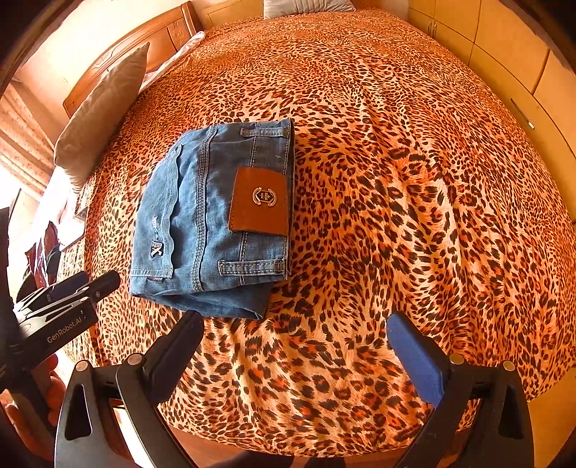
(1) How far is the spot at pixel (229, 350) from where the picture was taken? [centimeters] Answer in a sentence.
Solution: Measured from the camera, the spot at pixel (229, 350) is 20.6 centimetres away.
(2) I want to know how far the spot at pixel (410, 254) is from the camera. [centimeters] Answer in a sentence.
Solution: Along the camera's viewing axis, the spot at pixel (410, 254) is 20.8 centimetres out.
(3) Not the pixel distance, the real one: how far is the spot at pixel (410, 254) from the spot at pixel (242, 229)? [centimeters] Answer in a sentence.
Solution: As the crow flies, the spot at pixel (410, 254) to the spot at pixel (242, 229) is 17.1 centimetres.
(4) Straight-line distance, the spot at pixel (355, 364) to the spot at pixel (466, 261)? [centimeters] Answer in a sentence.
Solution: The real-world distance between the spot at pixel (355, 364) and the spot at pixel (466, 261) is approximately 16.8 centimetres.
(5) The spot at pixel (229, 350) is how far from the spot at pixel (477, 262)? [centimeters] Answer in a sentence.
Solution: A straight line from the spot at pixel (477, 262) to the spot at pixel (229, 350) would be 29.8 centimetres long.
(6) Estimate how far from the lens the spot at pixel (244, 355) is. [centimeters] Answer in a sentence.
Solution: The distance from the camera to the spot at pixel (244, 355) is 20.2 centimetres.
